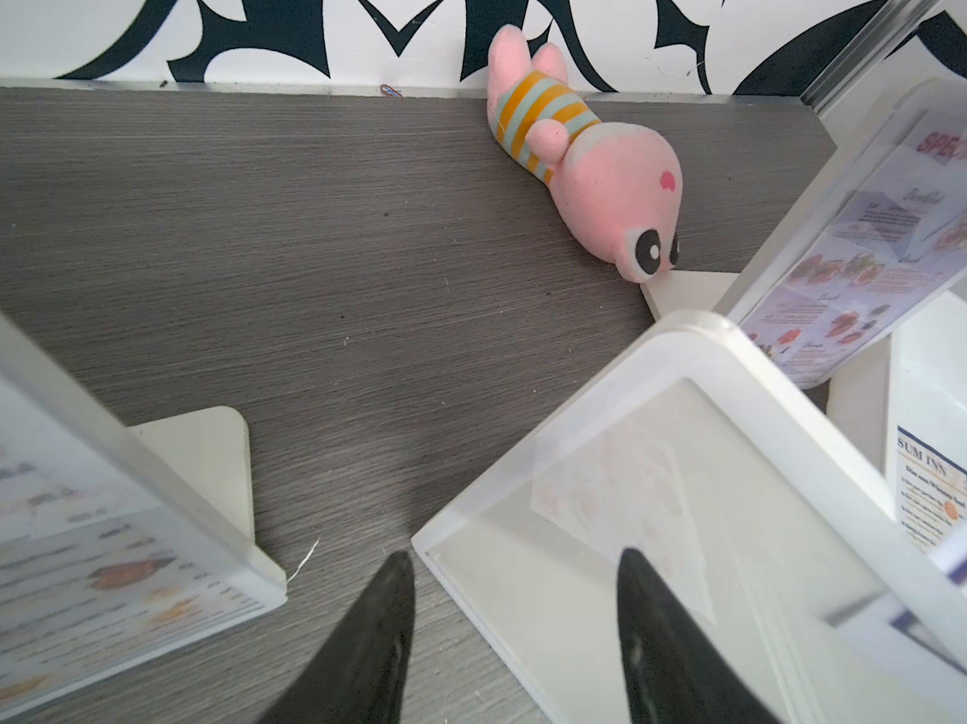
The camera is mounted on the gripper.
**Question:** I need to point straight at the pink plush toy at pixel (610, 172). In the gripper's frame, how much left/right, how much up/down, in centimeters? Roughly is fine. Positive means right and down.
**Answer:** [7, -6]

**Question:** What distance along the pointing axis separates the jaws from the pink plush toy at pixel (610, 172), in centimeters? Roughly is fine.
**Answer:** 25

